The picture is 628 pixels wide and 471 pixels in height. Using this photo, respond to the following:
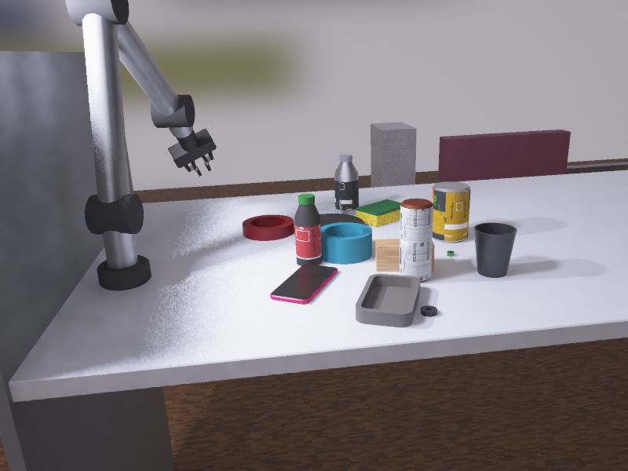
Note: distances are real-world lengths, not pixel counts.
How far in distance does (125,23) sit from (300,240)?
0.46 m

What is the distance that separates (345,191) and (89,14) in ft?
2.10

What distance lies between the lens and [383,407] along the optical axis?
78.56 inches

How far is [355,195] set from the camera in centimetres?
126.8

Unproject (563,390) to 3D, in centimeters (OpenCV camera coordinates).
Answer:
(94.8, 59.0, 205.3)

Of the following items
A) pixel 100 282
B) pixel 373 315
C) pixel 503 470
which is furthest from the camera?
pixel 503 470

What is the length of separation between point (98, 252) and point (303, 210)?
1.458 ft

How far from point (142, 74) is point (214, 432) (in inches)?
52.89

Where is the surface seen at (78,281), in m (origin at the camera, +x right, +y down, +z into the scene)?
(-0.417, 0.082, 0.959)

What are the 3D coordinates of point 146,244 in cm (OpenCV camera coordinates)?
(-35.4, 1.9, 114.1)

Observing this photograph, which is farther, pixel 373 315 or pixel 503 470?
pixel 503 470

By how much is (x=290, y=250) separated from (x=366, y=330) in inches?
13.83

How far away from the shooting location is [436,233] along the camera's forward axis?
108.5 cm

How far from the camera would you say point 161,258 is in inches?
41.61

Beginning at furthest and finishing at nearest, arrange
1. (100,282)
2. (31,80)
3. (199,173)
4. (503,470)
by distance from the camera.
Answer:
(503,470)
(199,173)
(100,282)
(31,80)

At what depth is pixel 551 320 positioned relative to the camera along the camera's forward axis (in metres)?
0.76

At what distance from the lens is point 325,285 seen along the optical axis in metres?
0.90

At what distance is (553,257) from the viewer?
984mm

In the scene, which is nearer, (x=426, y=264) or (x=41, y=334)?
(x=41, y=334)

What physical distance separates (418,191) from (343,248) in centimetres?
55.8

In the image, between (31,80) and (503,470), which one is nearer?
(31,80)

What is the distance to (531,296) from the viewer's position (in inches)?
33.00

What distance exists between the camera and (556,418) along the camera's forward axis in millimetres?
1900
